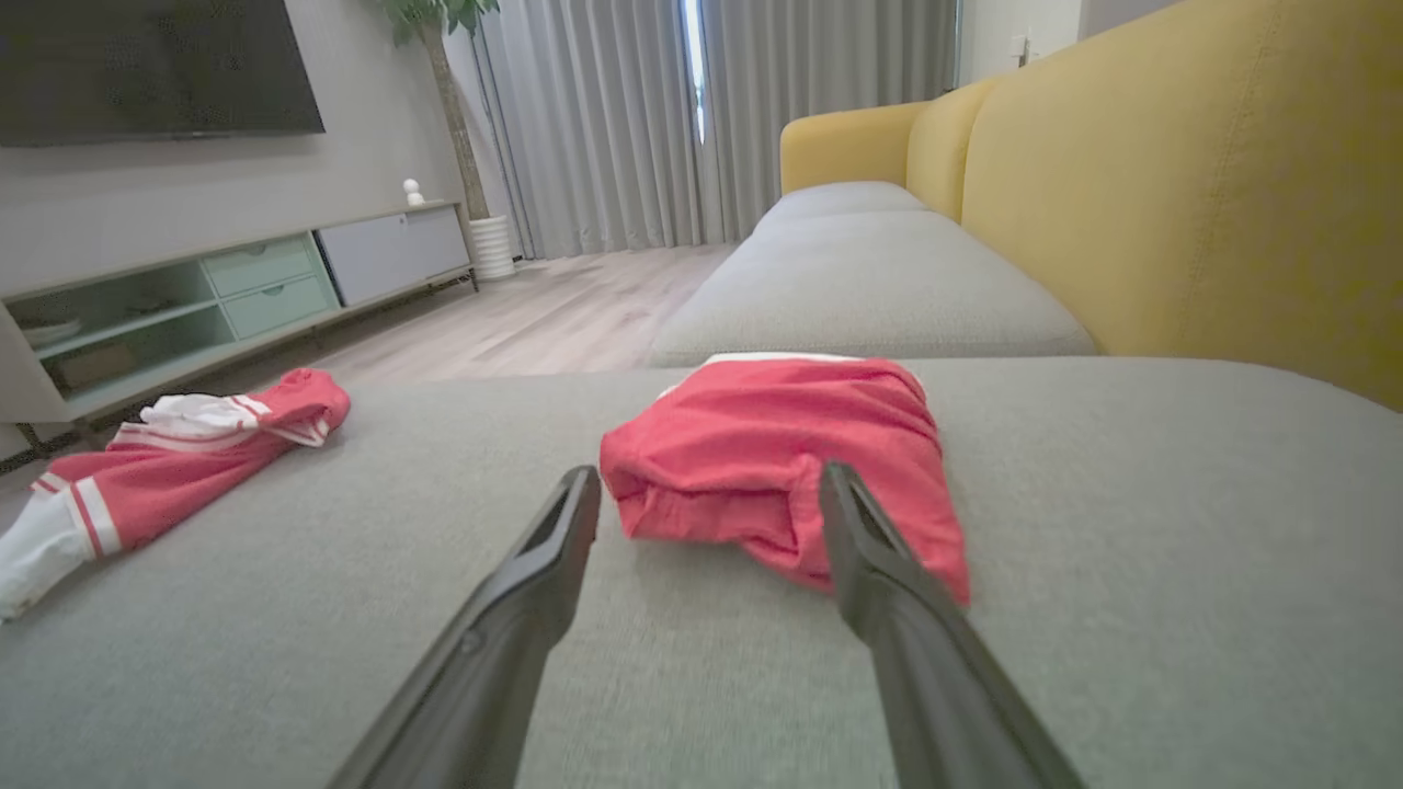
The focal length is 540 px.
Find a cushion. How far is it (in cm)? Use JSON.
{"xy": [874, 283], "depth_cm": 74.5}
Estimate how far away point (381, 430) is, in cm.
44.2
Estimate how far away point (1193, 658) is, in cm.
18.8
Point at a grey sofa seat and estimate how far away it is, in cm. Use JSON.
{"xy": [1176, 489], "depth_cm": 26.7}
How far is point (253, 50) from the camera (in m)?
2.084
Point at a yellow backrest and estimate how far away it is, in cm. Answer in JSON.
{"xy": [1186, 160], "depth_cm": 49.4}
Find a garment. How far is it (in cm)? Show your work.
Pixel: (714, 464)
Edge pixels: (600, 448), (945, 484)
Size in pixels = sqrt((945 - 600)^2 + (484 - 448)^2) = 347 px
Actual size ≈ 16.0 cm
Depth = focal length * actual size / size in pixels = 540 * 16.0 / 347 = 24.9 cm
